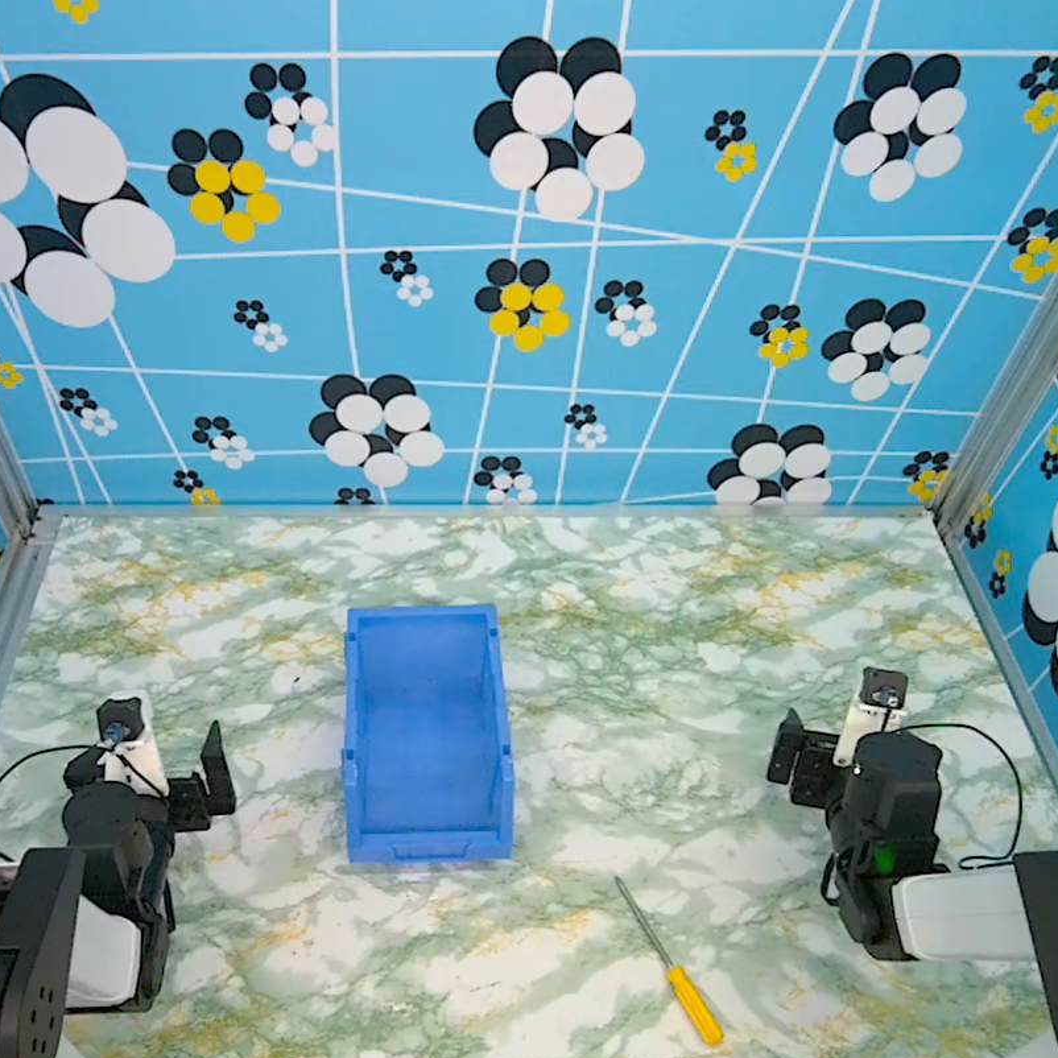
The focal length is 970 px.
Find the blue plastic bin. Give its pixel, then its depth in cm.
(425, 726), 102.7 cm
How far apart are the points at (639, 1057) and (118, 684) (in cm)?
64.6
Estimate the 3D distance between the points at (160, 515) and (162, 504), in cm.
2.9
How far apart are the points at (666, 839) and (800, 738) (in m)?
0.168
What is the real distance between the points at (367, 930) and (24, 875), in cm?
43.5
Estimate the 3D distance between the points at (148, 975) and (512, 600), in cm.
59.5
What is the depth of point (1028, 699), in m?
1.101
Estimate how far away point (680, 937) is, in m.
0.888
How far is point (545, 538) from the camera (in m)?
1.202
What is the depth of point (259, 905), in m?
0.907
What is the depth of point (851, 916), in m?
0.730
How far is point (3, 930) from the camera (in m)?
0.492
